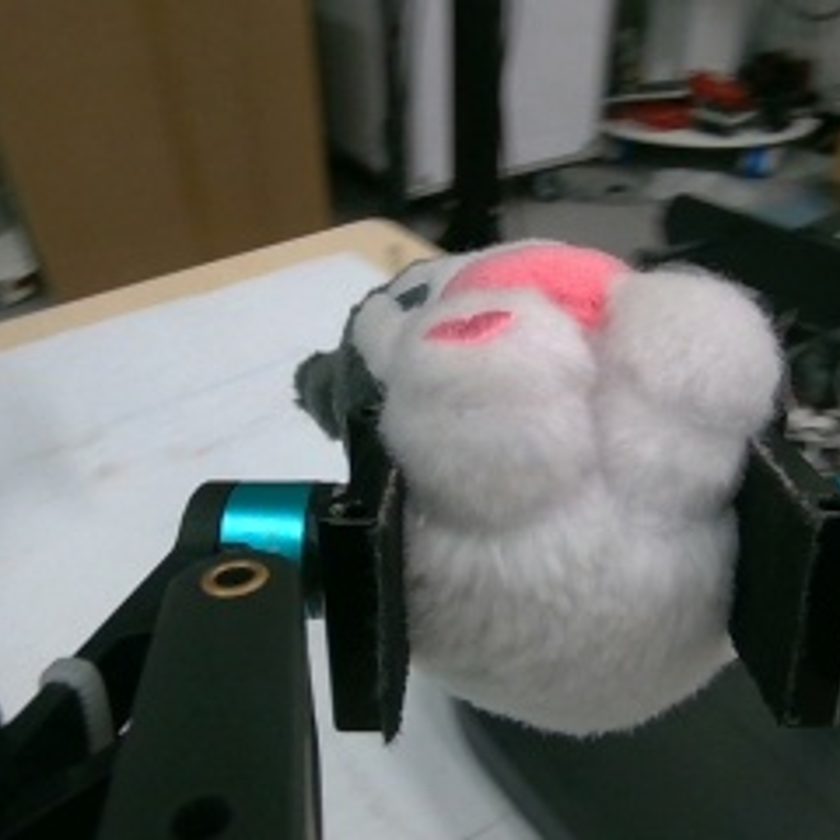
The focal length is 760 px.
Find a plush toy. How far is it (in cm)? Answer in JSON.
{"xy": [568, 376], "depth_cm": 8.9}
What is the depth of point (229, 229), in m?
2.00
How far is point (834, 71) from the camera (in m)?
3.00
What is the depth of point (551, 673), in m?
0.09
